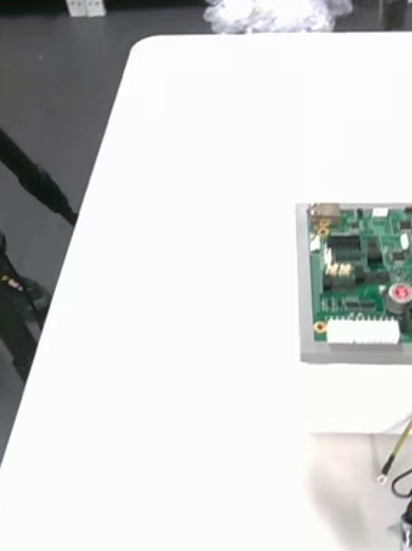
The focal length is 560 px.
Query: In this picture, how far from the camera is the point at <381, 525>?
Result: 18.3 inches
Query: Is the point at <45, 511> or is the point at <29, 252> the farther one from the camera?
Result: the point at <29, 252>
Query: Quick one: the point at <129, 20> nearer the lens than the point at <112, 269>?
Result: no
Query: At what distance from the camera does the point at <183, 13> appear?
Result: 96.6 inches
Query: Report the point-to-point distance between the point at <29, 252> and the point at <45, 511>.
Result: 49.6 inches
